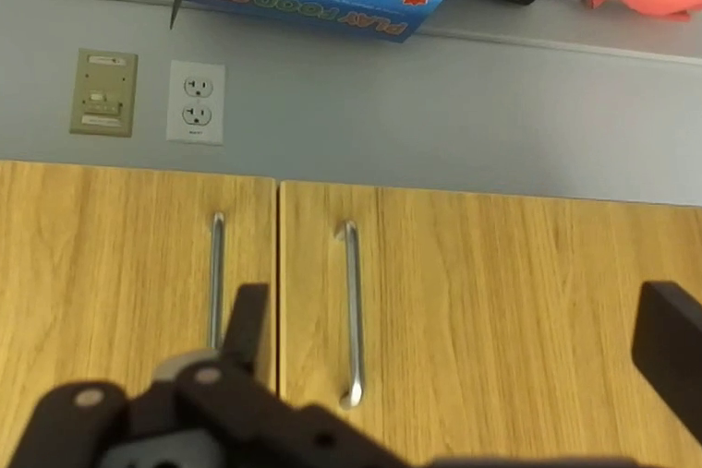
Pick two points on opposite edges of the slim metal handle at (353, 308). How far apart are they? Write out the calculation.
Physical size ≈ 10.6 cm
Edges: (352, 408), (355, 224)
Apparent size = sqrt((355 - 352)^2 + (408 - 224)^2) = 184 px
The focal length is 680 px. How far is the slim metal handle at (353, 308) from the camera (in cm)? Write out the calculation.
Depth = focal length * physical size / apparent size = 680 * 10.6 / 184 = 39.2 cm
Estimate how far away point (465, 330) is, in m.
0.41
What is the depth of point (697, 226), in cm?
48.1
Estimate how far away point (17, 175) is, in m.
0.39
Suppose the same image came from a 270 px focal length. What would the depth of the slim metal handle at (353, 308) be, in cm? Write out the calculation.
Depth = focal length * physical size / apparent size = 270 * 10.6 / 184 = 15.6 cm
